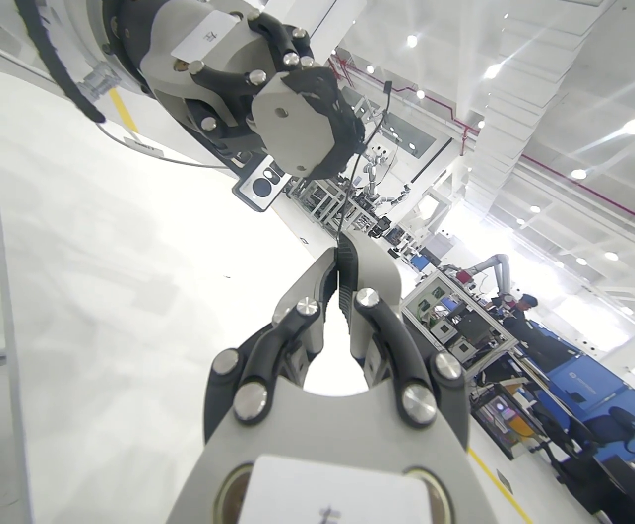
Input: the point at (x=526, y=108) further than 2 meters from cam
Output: yes
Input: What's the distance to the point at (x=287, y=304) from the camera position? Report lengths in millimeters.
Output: about 85 millimeters
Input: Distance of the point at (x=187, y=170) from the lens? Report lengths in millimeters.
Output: about 602 millimeters
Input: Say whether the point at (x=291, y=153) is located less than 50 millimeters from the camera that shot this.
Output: no
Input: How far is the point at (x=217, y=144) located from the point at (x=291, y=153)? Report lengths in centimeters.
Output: about 4 centimeters
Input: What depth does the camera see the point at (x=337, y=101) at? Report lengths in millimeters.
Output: about 101 millimeters
